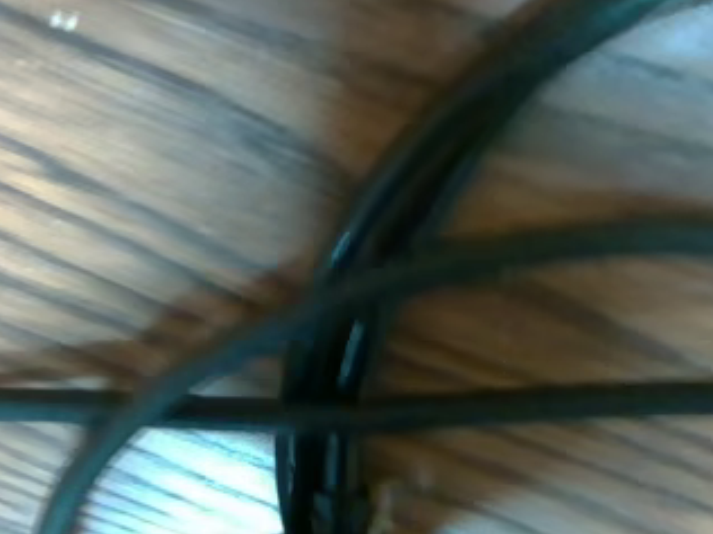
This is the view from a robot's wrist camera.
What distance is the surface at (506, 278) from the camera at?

Roughly 8.4 cm.

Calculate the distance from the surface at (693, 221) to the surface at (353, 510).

Roughly 5.2 cm.

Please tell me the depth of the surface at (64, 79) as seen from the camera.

Roughly 8.1 cm.

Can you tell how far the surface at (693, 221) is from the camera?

Roughly 8.0 cm.

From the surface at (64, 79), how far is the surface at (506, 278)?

Roughly 5.3 cm.

